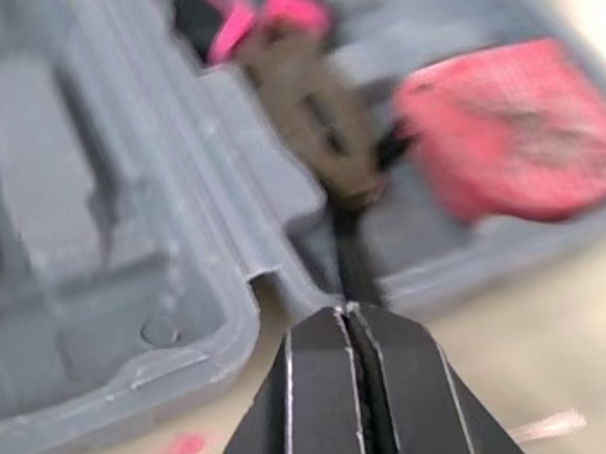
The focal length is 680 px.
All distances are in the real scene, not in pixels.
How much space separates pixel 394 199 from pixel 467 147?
0.02m

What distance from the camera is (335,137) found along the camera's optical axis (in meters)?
0.18

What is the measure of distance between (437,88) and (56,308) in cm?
11.3

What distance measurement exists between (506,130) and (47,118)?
11.6cm

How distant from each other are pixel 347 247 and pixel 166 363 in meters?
0.05

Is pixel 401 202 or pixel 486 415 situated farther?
pixel 401 202

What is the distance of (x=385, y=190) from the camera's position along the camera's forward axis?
0.572ft

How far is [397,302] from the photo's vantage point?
0.480ft

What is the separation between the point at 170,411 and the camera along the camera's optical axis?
0.428 ft

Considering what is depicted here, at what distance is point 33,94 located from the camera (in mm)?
172

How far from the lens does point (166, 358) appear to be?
5.13 inches

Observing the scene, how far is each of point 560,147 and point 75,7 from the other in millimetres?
135

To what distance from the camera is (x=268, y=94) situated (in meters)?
0.18

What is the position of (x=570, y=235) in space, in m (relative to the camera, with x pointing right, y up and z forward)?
(0.065, -0.002, 0.166)

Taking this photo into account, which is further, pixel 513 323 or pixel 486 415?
pixel 513 323

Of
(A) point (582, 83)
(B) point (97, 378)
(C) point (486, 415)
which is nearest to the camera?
(C) point (486, 415)

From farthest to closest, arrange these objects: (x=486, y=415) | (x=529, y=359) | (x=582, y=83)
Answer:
(x=582, y=83)
(x=529, y=359)
(x=486, y=415)

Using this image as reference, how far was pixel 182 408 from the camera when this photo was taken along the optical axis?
13.2 centimetres

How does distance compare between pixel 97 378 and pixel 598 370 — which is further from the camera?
pixel 598 370

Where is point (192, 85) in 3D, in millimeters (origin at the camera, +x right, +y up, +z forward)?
(-29, 36, 176)

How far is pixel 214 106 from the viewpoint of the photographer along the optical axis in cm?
17.5

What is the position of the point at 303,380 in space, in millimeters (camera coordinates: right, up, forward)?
(0, -16, 70)
